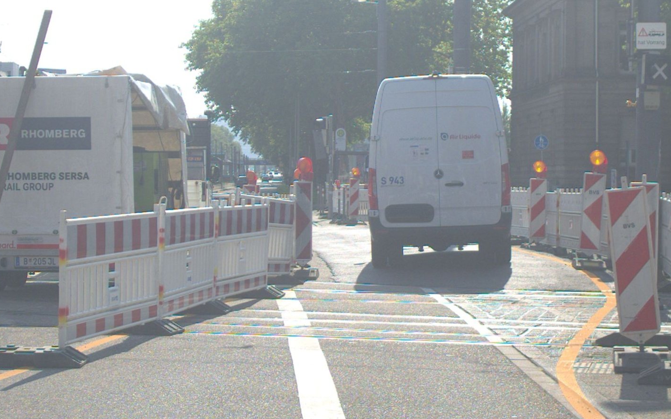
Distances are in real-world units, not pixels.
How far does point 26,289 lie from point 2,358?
7.03 m

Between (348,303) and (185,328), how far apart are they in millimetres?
3908

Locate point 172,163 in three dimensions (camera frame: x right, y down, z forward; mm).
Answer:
(-2033, -572, 20198)

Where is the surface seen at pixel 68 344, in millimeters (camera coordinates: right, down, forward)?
(-2171, 1096, 13202)

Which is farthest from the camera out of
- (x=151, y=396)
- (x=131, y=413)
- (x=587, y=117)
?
(x=587, y=117)

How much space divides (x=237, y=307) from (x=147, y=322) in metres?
2.98

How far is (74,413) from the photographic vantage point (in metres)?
9.74

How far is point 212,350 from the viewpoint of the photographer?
12848mm

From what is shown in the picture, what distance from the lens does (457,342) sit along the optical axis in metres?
13.5

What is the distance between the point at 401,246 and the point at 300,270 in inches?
115

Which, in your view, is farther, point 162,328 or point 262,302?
point 262,302

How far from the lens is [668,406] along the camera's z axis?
10.2 meters

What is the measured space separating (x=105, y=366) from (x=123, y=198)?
5.61 meters

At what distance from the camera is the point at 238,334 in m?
14.1

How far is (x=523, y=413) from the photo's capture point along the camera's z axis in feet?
32.6

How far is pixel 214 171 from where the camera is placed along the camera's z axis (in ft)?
83.2

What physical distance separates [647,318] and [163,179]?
9.34 m

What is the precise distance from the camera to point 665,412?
9810 millimetres

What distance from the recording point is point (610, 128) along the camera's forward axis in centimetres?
6825

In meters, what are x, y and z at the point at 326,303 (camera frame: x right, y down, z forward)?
(-0.09, 1.00, 17.51)

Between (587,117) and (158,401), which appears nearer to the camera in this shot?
(158,401)

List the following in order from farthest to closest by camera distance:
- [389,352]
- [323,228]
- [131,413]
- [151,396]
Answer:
[323,228]
[389,352]
[151,396]
[131,413]

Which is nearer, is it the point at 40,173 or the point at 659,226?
the point at 659,226
